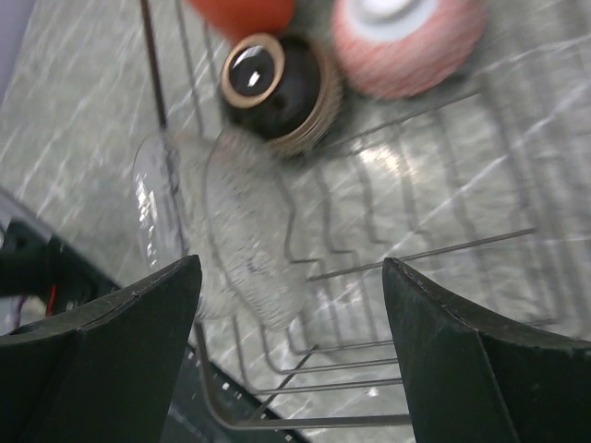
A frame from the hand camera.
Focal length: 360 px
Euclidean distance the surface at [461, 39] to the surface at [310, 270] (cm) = 22.2
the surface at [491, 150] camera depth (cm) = 28.4
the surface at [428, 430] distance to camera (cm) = 9.3
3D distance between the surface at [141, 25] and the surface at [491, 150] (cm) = 43.2
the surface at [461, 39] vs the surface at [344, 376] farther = surface at [344, 376]
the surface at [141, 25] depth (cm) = 45.0
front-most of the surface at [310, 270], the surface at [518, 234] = surface at [518, 234]
